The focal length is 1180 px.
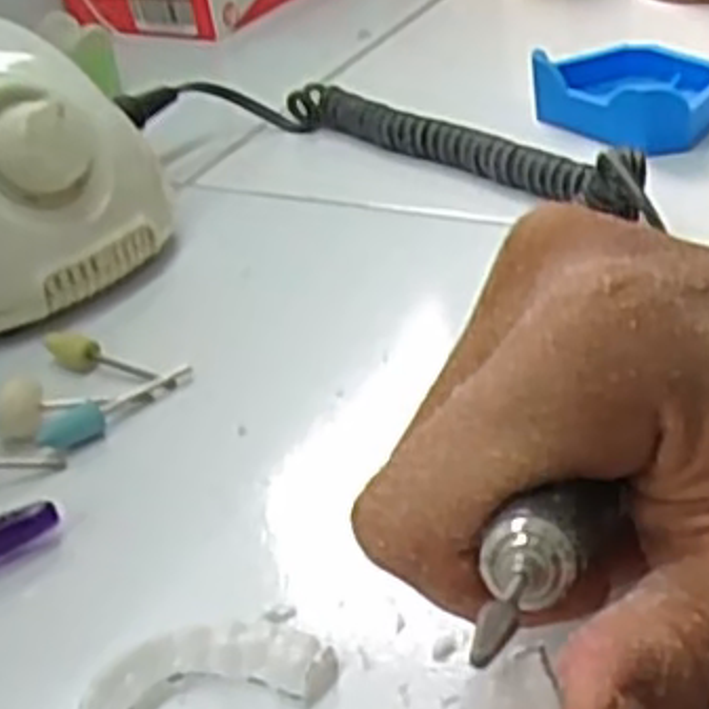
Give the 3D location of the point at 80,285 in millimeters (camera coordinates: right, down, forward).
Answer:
(-89, -22, 405)

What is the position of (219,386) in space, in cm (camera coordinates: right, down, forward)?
(-4.0, 1.0, 36.3)

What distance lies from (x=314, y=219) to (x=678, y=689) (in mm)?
320

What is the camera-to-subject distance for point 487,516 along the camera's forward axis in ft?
0.612

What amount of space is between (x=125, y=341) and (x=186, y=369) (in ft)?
0.096

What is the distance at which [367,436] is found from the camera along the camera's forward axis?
0.336m

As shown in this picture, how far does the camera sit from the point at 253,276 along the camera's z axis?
422 mm

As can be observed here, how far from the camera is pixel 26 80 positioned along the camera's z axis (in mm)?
404

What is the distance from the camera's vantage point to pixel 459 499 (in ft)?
0.614

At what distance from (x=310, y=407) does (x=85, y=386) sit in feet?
0.247

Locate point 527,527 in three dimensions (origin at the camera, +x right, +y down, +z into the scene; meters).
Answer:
(0.026, 0.026, 0.175)

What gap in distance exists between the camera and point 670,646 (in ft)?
0.515

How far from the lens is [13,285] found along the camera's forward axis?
15.46 inches

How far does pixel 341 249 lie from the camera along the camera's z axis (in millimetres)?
431

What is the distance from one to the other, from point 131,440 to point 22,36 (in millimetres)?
169

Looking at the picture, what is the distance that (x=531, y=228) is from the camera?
0.695ft

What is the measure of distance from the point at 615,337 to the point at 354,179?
1.003ft
